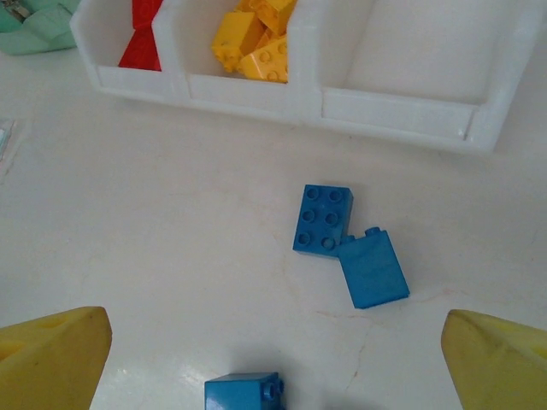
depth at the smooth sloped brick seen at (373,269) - 19.3 centimetres.
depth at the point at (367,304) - 18.9 centimetres.
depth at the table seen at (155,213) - 30.6 centimetres.
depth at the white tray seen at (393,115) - 20.8 centimetres.
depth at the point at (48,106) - 42.5 centimetres.
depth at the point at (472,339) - 8.2 centimetres.
